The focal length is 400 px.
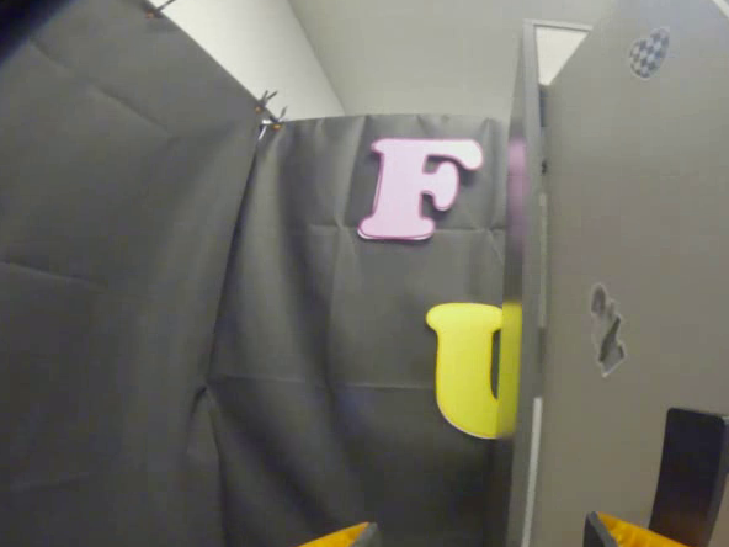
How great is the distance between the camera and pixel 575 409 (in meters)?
0.242

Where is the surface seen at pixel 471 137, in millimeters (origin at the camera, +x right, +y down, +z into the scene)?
(259, -425, 983)

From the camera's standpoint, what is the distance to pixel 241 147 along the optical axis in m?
1.049

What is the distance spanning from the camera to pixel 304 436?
82.4 cm

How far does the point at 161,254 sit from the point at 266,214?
32.2 cm

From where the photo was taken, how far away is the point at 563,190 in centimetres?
31.4

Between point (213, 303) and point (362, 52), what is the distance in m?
2.030

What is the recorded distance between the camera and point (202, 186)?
0.910 meters

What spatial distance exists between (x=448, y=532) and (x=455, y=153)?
106.1cm

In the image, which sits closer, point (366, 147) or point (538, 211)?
point (538, 211)

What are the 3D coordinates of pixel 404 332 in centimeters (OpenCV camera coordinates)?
(8.7, 14.6, 85.8)

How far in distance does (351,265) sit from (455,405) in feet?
1.422

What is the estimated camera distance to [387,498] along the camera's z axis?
2.473ft

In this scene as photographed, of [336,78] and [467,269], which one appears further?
[336,78]

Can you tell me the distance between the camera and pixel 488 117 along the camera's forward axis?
0.993 meters

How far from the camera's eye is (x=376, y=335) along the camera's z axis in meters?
0.870

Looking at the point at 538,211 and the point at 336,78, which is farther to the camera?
the point at 336,78

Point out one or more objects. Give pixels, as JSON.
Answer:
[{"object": "black handle", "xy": [692, 472]}]
